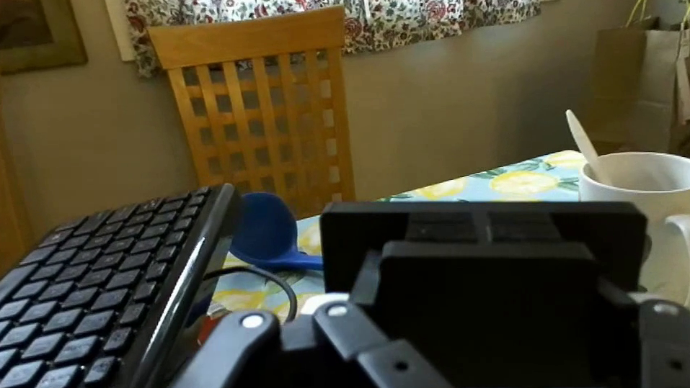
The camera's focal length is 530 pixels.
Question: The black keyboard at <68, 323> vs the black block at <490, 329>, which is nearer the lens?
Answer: The black block.

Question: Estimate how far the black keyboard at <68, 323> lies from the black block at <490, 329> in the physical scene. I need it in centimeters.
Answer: 20.3 cm.

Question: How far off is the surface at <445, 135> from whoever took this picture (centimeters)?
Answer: 159.8 cm.

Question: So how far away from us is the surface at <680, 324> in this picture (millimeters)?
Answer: 110 mm.

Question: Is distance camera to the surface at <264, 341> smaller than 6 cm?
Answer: No.

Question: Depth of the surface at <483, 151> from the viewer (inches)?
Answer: 65.4 in.

